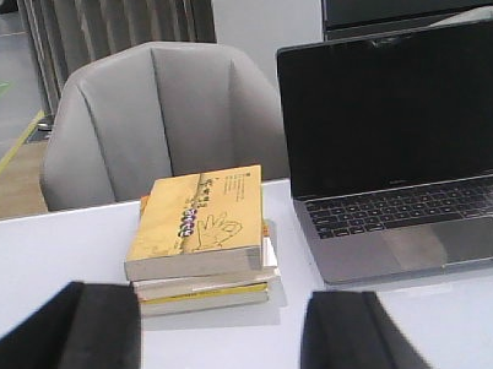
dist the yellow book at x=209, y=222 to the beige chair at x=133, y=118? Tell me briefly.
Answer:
That's roughly 20.8 in.
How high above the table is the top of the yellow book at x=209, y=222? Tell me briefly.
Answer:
It reaches 2.7 in.
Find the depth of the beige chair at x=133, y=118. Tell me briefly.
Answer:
45.1 in from the camera.
